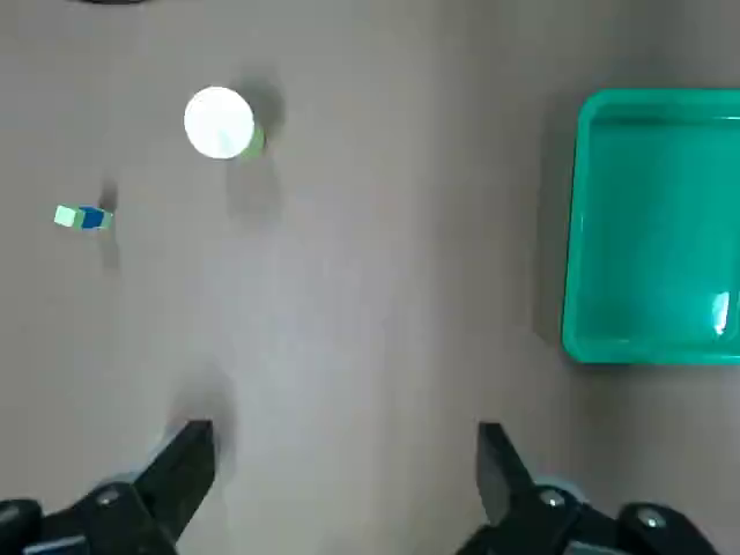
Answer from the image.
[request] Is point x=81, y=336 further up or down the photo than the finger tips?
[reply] up
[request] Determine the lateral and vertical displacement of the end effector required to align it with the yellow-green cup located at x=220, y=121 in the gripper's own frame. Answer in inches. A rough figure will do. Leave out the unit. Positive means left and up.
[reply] +6, +7
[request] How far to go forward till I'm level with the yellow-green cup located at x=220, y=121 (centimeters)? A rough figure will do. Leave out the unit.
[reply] 35
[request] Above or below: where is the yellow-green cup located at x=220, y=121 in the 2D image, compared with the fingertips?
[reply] above
